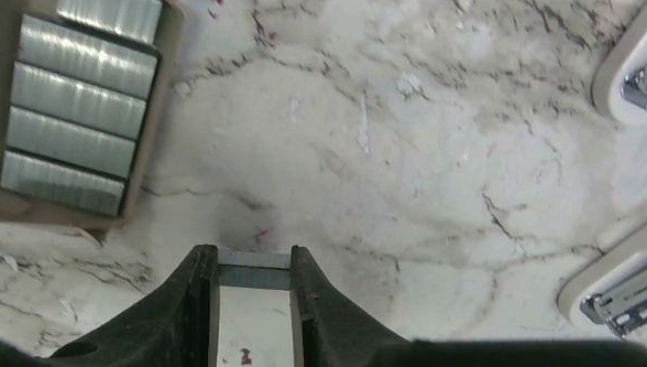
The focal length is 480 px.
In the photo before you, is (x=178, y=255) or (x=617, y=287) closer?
(x=178, y=255)

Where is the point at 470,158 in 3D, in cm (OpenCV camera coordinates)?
(4.8, -0.8, 16.4)

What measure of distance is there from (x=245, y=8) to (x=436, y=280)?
0.396ft

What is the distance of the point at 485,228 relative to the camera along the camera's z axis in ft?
0.587

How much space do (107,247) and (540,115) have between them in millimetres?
149

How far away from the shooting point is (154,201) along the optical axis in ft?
0.494

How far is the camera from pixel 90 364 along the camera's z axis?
61 mm

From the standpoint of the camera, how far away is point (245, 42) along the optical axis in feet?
0.436

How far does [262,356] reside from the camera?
0.191m

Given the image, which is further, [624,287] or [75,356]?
[624,287]

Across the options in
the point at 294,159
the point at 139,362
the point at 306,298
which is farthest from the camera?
the point at 294,159

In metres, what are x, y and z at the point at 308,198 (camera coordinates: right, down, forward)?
(-0.005, 0.005, 0.160)

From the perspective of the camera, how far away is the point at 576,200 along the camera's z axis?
180 mm

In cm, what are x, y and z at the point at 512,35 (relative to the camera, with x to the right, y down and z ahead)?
(5.5, -4.3, 14.7)

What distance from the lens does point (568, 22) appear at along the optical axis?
14.8cm

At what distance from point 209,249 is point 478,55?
0.320 ft

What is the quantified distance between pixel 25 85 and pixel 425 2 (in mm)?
111

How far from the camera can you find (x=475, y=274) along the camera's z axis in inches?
7.45

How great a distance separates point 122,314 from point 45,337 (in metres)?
0.109

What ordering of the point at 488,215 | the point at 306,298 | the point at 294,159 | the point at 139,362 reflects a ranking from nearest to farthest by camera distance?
1. the point at 139,362
2. the point at 306,298
3. the point at 294,159
4. the point at 488,215

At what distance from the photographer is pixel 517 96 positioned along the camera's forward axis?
15.6 cm

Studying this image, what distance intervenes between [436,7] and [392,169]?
0.051 m

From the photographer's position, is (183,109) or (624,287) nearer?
(183,109)
